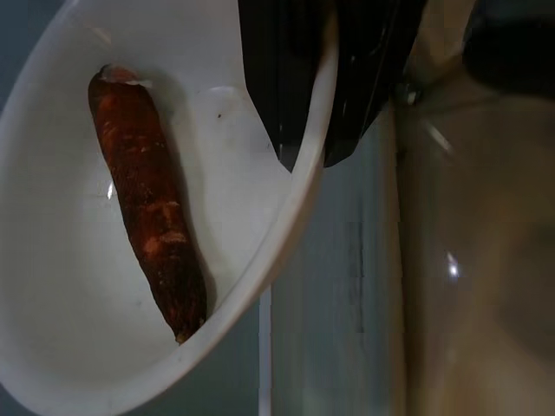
Operator: So how far away from us is the food at x=146, y=209 in this picture?
Robot: Its depth is about 0.121 meters.
Operator: Report the depth value at the spot at pixel x=144, y=16.
Robot: 0.142 meters, roughly.
Operator: Camera-to-spot at pixel x=298, y=165 range?
Robot: Looks like 0.069 meters.
Operator: How far does the spot at pixel x=110, y=74 lie from the point of view of this shot?
Robot: It's 0.152 meters away.
Operator: Determine the distance from the food at x=146, y=209 to the spot at pixel x=48, y=283.
Robot: My estimate is 0.071 meters.
Operator: Is the spot at pixel x=101, y=340 nearer the camera than the spot at pixel x=288, y=87, or is it the reverse?
Robot: The spot at pixel x=288, y=87 is the nearer one.
